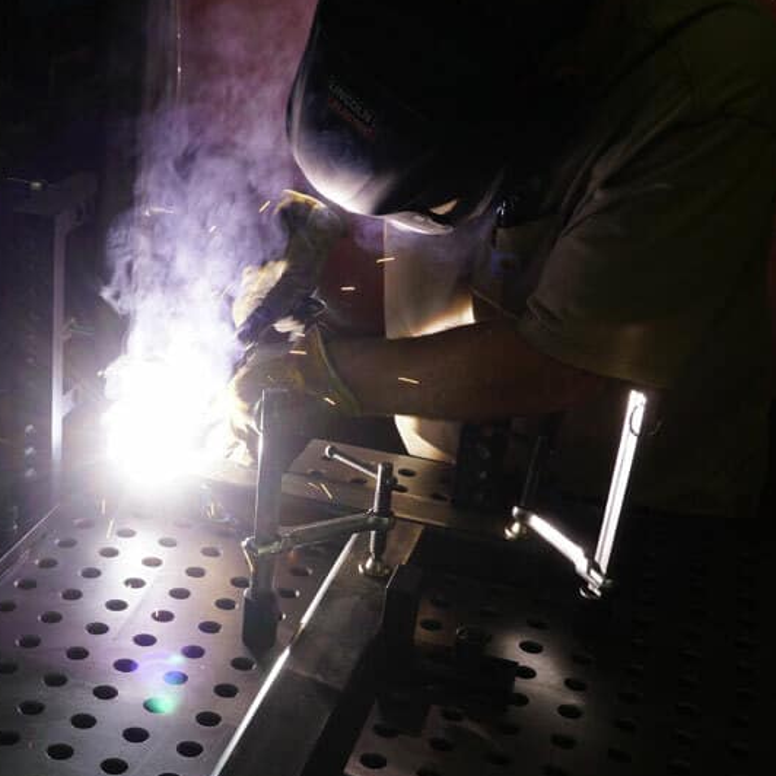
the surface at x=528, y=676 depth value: 1.68 m.
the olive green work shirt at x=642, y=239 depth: 1.76 m.
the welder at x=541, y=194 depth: 1.87 m.
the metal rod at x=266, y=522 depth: 1.62 m.
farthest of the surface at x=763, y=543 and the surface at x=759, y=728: The surface at x=763, y=543.
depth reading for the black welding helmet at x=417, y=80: 1.56 m.
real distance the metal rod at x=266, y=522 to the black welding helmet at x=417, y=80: 0.43 m.
